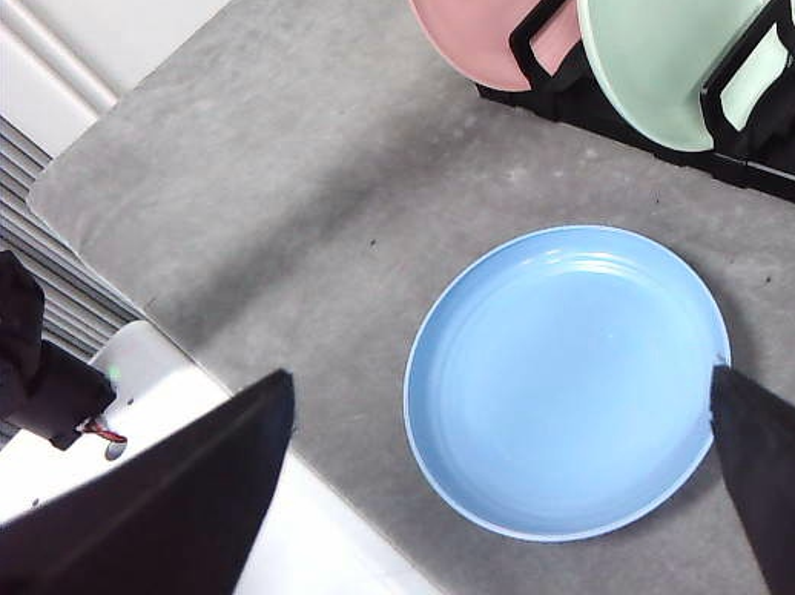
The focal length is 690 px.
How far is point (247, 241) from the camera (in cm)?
61.5
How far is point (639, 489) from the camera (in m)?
0.369
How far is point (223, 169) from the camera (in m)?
0.693
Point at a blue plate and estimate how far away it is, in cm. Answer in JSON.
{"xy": [562, 361], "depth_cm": 43.2}
